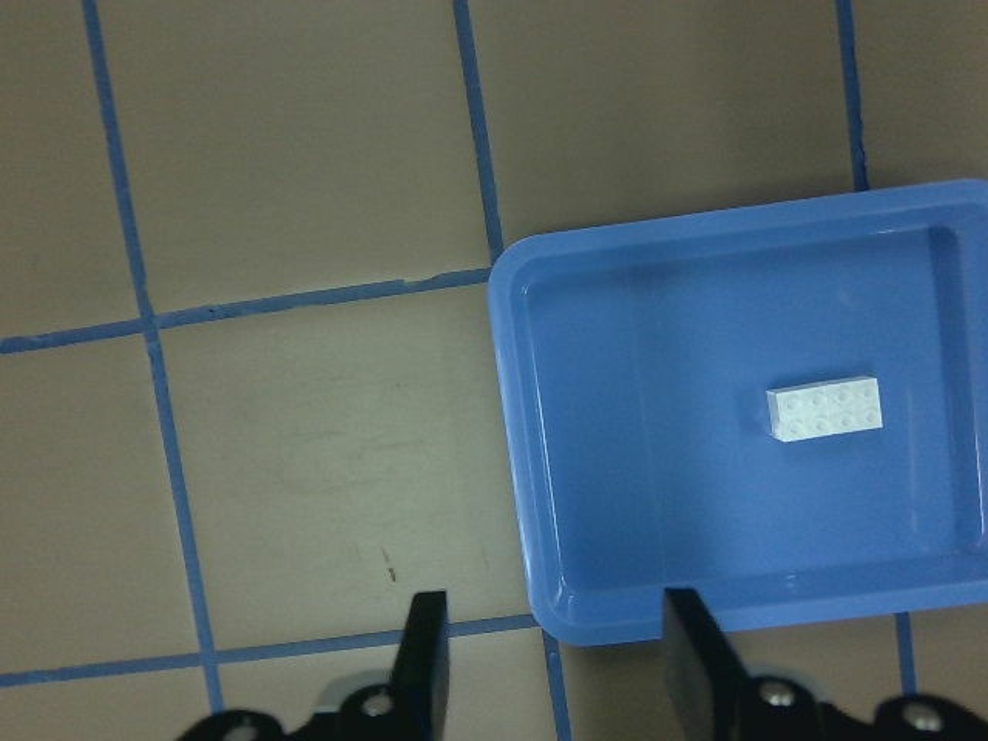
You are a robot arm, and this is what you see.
**Question:** Grasp planning: width of one of the blocks?
1: 3 centimetres
2: 2 centimetres
**Answer:** 1

**Question:** How long is one of the blocks physically?
1: 23 centimetres
2: 4 centimetres
3: 13 centimetres
4: 7 centimetres
**Answer:** 4

**Question:** What depth would a depth sensor at the camera report for the blocks?
1: 45 centimetres
2: 94 centimetres
3: 196 centimetres
4: 22 centimetres
**Answer:** 1

